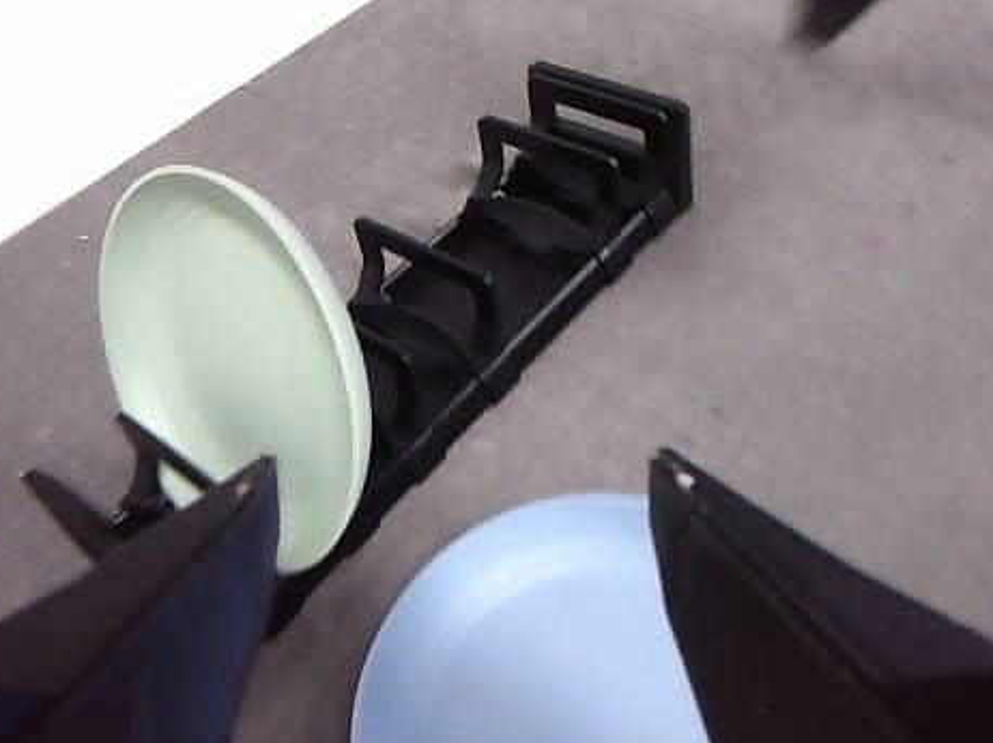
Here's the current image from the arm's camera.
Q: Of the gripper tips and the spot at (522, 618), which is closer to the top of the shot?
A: the gripper tips
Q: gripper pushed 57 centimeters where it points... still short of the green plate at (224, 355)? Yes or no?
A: no
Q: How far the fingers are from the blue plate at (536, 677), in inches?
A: 13.0 inches
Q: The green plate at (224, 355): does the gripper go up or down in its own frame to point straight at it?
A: down
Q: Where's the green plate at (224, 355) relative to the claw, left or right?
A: left
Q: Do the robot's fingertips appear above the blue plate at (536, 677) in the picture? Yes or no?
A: yes
